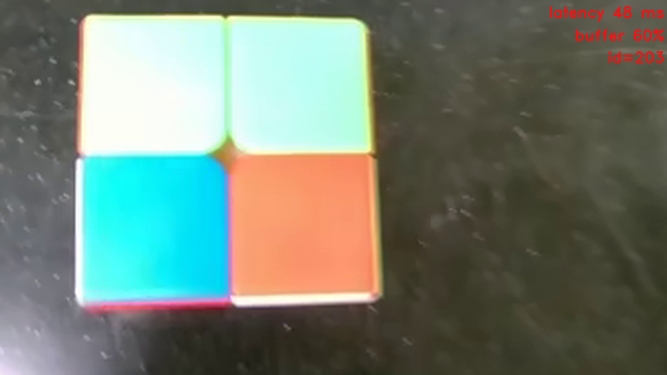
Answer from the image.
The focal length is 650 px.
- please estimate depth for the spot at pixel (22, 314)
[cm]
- 14.3 cm
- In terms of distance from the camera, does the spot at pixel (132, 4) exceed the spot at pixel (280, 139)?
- Yes
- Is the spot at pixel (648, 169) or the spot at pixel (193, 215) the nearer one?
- The spot at pixel (193, 215)
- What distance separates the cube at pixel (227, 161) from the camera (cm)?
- 10.9 cm
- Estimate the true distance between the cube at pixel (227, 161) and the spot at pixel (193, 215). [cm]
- 1.1 cm
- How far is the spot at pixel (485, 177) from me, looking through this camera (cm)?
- 16.7 cm
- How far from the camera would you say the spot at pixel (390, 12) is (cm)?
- 17.2 cm
